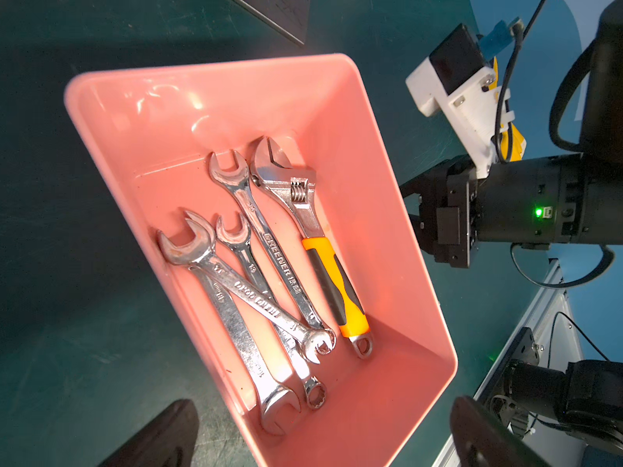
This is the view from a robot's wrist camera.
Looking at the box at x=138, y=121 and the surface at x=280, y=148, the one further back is the surface at x=280, y=148.
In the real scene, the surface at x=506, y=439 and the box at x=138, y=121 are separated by eighteen centimetres, point to point.
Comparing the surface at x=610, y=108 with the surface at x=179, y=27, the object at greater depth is the surface at x=179, y=27.
